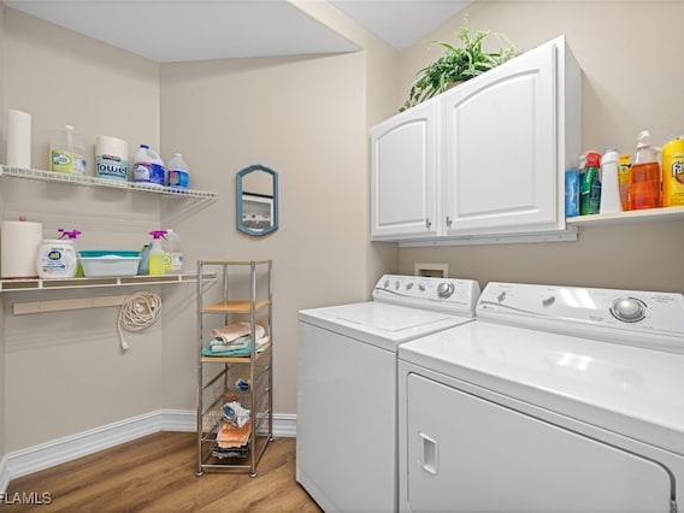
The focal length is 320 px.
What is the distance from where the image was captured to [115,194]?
6.68 ft

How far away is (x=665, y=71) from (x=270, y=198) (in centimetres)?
201

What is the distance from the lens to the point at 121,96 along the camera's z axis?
2.07 metres

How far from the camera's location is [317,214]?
211 centimetres

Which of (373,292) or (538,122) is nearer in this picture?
(538,122)

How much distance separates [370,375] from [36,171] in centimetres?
179

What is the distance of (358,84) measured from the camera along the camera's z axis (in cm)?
206

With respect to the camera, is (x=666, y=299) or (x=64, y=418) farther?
(x=64, y=418)

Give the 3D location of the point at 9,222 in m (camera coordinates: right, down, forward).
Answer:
(-1.57, -0.16, 1.55)

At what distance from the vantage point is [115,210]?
204cm

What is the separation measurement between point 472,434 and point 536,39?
6.01 ft

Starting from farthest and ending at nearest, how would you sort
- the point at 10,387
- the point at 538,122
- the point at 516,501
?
the point at 10,387 → the point at 538,122 → the point at 516,501

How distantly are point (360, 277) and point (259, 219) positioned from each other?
2.57 ft

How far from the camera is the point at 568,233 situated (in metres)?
1.39

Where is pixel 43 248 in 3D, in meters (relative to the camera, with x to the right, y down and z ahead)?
(-1.44, -0.04, 1.59)

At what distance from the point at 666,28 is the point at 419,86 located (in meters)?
1.00

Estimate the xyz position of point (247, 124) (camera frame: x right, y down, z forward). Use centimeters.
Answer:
(-64, -89, 217)

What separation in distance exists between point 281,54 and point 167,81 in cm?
80

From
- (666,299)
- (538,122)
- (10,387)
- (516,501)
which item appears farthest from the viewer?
(10,387)

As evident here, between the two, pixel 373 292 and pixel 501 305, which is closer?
pixel 501 305

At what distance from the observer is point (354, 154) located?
2.06 meters

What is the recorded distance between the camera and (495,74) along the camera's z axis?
4.45ft

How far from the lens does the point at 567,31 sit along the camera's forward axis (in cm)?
143
